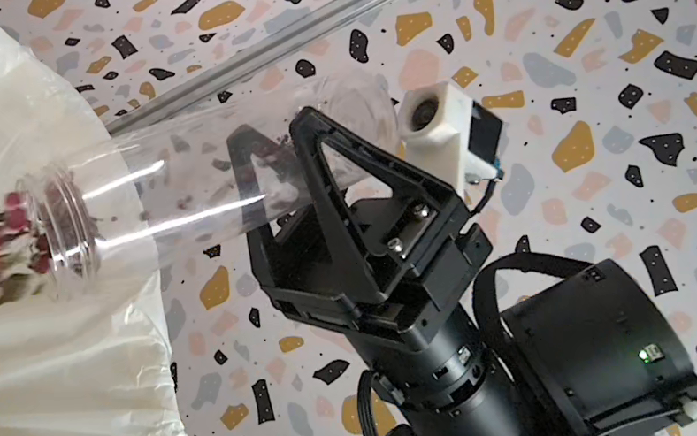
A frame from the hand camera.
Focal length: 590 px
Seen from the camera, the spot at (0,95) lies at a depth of 0.258 m.
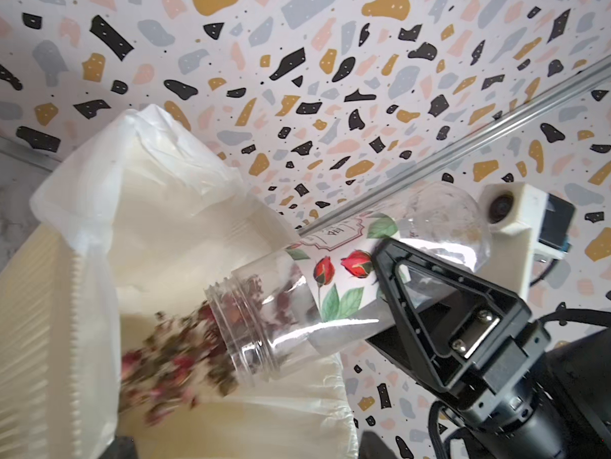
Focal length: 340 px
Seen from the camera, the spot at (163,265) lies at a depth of 0.312 m.
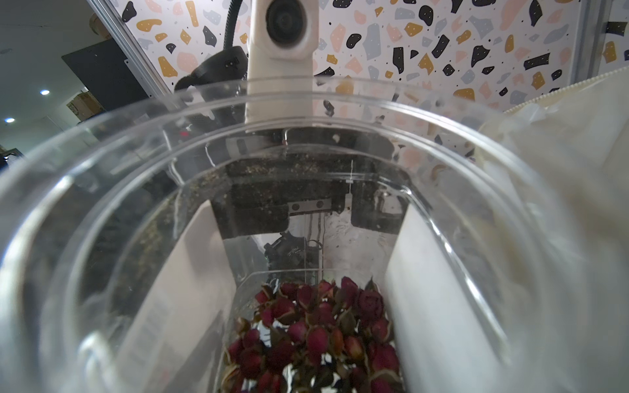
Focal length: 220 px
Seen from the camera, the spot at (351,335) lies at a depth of 0.084 m.
